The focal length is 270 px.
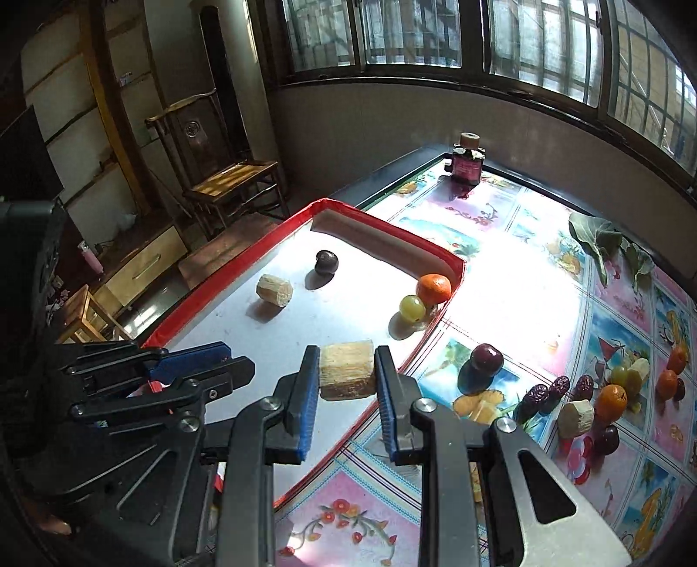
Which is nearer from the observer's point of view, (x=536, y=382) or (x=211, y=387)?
(x=211, y=387)

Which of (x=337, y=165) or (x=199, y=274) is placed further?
(x=337, y=165)

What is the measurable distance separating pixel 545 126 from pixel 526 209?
77.2 centimetres

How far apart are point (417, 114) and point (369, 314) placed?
1190 millimetres

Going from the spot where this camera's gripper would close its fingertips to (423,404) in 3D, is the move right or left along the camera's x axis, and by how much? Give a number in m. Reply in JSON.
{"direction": "right", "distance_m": 0.024}

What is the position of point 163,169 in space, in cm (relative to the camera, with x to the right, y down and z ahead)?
(-124.3, -80.7, 139.0)

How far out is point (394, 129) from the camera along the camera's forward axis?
1.179 m

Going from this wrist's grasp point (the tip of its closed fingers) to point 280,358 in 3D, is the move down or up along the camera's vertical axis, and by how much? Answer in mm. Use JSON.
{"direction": "down", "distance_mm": 28}

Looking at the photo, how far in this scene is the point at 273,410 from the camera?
7.6 centimetres

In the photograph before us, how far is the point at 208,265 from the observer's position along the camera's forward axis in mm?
784

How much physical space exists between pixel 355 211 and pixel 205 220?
1.401m

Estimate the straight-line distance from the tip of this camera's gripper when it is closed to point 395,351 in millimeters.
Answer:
110

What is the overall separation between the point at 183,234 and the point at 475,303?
181.5cm

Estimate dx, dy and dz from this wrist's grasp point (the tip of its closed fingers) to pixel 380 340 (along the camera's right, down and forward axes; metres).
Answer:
(0.031, 0.011, 0.107)

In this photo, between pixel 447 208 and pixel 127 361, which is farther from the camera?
pixel 447 208

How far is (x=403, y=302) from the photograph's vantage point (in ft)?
0.787

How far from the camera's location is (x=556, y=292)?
246mm

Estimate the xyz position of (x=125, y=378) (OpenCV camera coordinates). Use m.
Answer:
(-0.127, 0.053, 0.109)

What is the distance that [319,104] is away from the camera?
1326 mm

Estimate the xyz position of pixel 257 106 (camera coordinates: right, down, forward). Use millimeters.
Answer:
(-578, -1180, 1396)

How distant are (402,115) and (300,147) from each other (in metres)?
0.837

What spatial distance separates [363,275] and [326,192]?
171.7cm

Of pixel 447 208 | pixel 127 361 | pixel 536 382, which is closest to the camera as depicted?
pixel 127 361

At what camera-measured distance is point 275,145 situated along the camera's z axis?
168.7 cm

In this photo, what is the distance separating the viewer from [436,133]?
3.453 ft

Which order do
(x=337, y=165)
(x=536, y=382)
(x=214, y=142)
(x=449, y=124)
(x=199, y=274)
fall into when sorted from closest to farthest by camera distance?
(x=536, y=382) → (x=199, y=274) → (x=449, y=124) → (x=214, y=142) → (x=337, y=165)

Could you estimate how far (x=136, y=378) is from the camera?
0.116m
